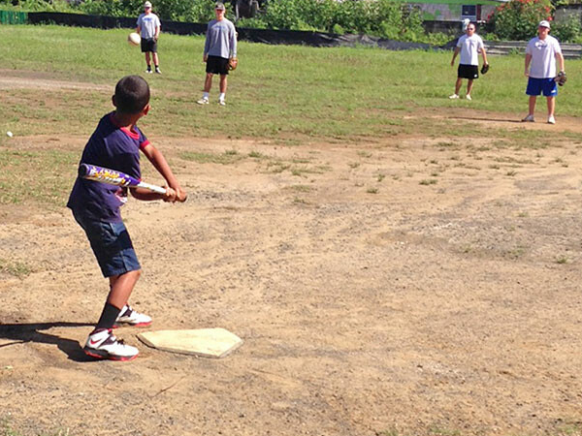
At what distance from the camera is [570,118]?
18.6m

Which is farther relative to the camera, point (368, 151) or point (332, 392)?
point (368, 151)

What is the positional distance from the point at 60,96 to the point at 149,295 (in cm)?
1257

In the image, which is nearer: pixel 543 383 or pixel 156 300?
pixel 543 383

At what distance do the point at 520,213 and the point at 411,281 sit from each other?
2.88 meters

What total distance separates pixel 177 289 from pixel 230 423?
2.39 m

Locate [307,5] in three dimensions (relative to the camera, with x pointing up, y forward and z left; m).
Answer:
(10.53, 48.72, -0.84)

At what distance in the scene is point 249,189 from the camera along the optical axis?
10608 millimetres

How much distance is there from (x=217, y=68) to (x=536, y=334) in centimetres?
1334

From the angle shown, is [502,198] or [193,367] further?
[502,198]

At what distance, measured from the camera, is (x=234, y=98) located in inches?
771

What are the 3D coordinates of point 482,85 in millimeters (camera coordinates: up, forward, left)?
(3313, 24743, -4792)

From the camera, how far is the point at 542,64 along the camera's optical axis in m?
17.5

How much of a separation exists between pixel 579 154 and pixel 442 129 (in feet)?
9.34

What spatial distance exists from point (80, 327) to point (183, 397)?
4.41 feet

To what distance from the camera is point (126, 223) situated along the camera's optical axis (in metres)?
8.77

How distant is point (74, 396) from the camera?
4951 millimetres

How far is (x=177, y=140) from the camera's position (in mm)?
13872

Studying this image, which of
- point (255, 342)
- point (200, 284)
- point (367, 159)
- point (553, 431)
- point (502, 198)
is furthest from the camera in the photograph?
point (367, 159)

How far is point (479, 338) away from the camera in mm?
5965

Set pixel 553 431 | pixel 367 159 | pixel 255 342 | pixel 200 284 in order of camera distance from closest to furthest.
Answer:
pixel 553 431, pixel 255 342, pixel 200 284, pixel 367 159

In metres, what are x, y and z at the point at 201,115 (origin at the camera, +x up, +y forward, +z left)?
(1.73, 16.66, 1.52)

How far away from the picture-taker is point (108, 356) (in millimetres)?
5468
